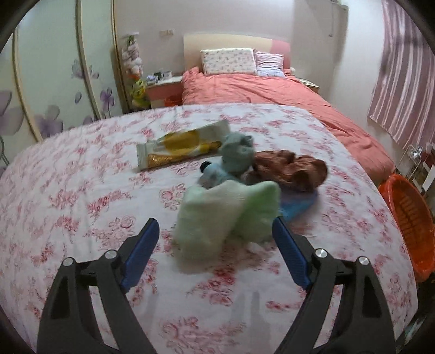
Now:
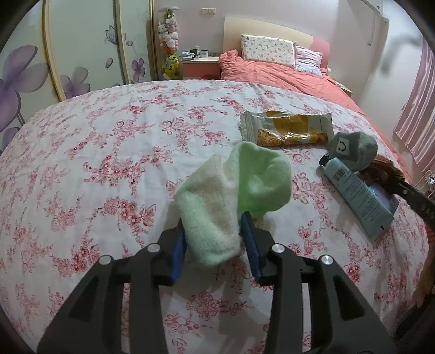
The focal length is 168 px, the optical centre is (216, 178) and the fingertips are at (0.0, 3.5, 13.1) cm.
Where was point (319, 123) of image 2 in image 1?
[211, 132]
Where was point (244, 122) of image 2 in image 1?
[138, 151]
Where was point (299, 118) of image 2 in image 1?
[188, 133]
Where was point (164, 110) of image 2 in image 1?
[98, 148]
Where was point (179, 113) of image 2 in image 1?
[106, 150]
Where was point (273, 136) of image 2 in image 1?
[162, 156]
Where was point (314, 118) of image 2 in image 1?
[205, 129]
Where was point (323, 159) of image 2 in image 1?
[202, 168]
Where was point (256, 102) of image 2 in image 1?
[169, 126]
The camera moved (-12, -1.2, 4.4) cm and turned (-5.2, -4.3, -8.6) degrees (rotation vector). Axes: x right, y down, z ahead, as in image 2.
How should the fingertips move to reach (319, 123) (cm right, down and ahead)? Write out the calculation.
Same point in image 1: (211, 132)
Lens distortion: too large to triangulate
Depth ≈ 18.9 cm
Right of the camera ≈ 14.1 cm
Down from the camera ≈ -7.5 cm
Offset = (right, down, depth) − fingertips = (14.1, -7.5, 18.9) − (0.0, 3.5, 13.1) = (14.1, -11.0, 5.8) cm
Between the fingers? no
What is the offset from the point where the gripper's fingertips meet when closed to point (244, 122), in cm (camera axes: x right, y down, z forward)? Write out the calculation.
Same point in image 1: (138, 151)
Lens distortion: too large to triangulate
Depth ≈ 18.2 cm
Right of the camera ≈ 3.2 cm
Down from the camera ≈ -6.3 cm
Offset = (right, down, depth) − fingertips = (3.2, -6.3, 18.2) − (0.0, 3.5, 13.1) = (3.2, -9.8, 5.1) cm
Between the fingers? no
